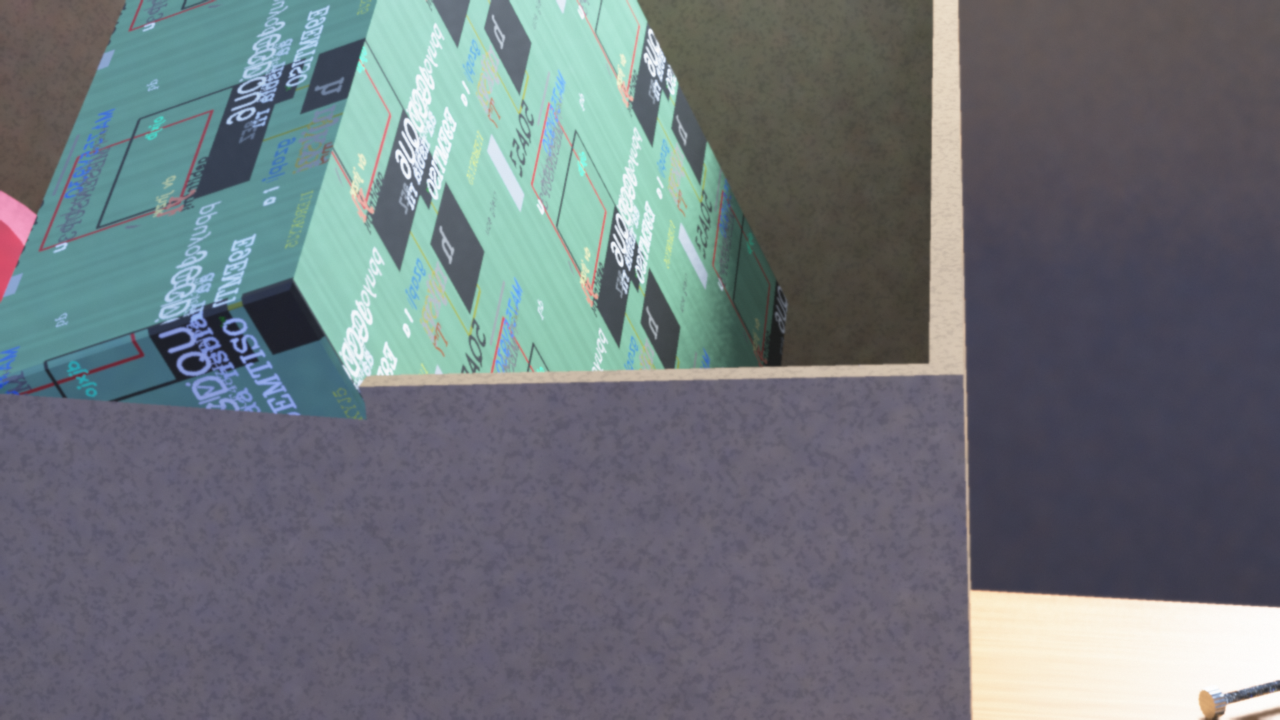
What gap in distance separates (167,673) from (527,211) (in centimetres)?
12.1

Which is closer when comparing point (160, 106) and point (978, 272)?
point (160, 106)

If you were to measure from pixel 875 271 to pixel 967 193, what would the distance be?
31.3 cm

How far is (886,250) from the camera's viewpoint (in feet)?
2.717

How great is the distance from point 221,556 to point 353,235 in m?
0.054

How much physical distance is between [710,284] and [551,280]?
9.6 centimetres

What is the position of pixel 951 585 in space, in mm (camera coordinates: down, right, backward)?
(34, 48, -537)

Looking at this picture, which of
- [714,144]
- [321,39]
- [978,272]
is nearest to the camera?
[321,39]

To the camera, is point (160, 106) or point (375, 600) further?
point (160, 106)

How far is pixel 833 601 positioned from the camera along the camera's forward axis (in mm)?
539

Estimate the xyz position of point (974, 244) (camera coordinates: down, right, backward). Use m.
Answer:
(-0.038, 0.109, -1.142)

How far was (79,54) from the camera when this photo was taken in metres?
0.829

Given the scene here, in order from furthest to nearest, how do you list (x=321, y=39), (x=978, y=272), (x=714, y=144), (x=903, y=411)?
(x=978, y=272), (x=714, y=144), (x=321, y=39), (x=903, y=411)

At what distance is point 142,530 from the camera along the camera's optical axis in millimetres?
545

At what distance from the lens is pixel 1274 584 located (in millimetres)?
1153

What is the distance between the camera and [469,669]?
1.798 feet

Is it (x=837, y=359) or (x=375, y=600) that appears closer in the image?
(x=375, y=600)

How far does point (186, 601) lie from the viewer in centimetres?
54.8

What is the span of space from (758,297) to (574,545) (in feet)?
0.718

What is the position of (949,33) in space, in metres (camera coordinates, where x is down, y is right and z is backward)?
(-0.068, 0.064, -0.728)

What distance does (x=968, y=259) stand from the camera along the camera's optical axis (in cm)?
114.4

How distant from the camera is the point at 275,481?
540 millimetres

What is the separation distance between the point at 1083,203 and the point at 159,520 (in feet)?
2.058
